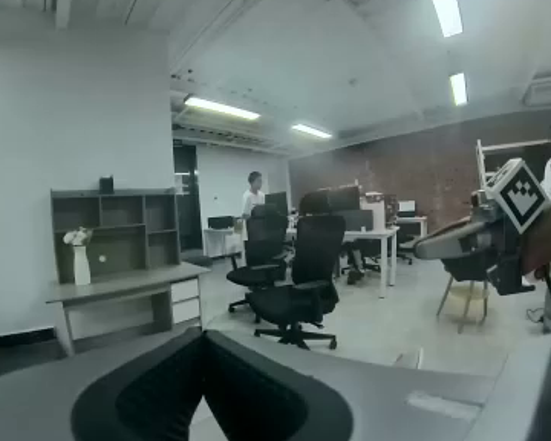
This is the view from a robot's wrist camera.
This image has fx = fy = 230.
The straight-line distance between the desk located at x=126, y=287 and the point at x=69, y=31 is 7 ft.
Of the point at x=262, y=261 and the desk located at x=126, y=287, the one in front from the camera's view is the desk located at x=126, y=287.
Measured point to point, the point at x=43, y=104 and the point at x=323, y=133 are 16 ft apart.
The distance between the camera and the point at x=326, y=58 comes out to 9 ft.
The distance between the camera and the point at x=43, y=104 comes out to 3 ft.
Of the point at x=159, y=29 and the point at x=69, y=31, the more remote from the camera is the point at x=159, y=29.
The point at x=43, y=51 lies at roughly 3 ft from the camera.
